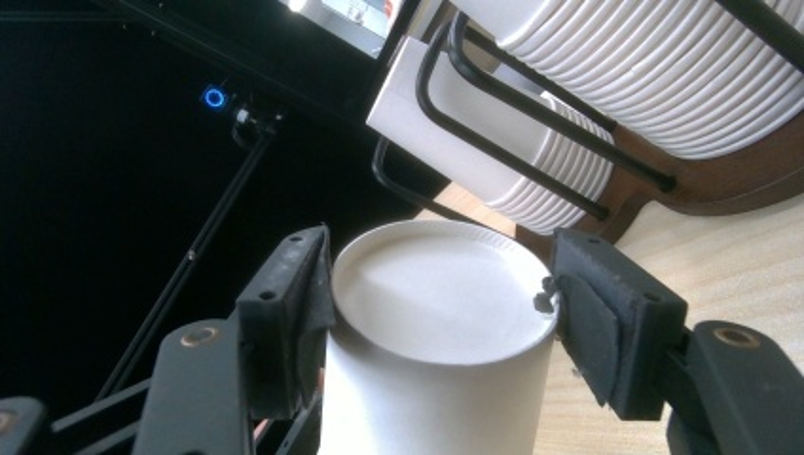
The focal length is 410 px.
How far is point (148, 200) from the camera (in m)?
1.225
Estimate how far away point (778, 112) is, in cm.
14.5
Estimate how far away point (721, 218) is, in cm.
16.6
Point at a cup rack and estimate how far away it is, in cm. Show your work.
Location: (738, 182)
Opposite edges: (415, 91), (784, 199)
Span in pixels = sqrt((784 - 415)**2 + (199 - 91)**2) = 384 px
Real span ~ 14.9 cm
Distance = focal length * real span / span in pixels = 410 * 14.9 / 384 = 15.9 cm
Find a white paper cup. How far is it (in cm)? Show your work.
Location: (438, 344)
Opposite edges: (330, 333), (551, 350)
Span in pixels = sqrt((551 - 330)**2 + (350 - 333)**2) = 222 px
Real span ~ 4.7 cm
Distance = focal length * real span / span in pixels = 410 * 4.7 / 222 = 8.7 cm
